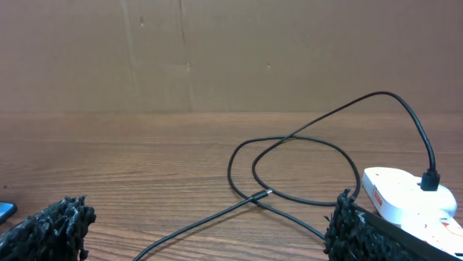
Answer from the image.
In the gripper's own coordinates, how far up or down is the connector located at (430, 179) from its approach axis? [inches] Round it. down by 4 in
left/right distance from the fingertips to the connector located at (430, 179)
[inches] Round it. right by 9 in
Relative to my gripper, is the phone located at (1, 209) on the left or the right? left
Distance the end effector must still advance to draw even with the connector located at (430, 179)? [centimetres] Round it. 14 cm
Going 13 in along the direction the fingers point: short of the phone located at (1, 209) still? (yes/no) no
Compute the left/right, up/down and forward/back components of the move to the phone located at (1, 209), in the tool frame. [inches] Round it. left by 12 in, then down by 8 in, then forward by 8 in
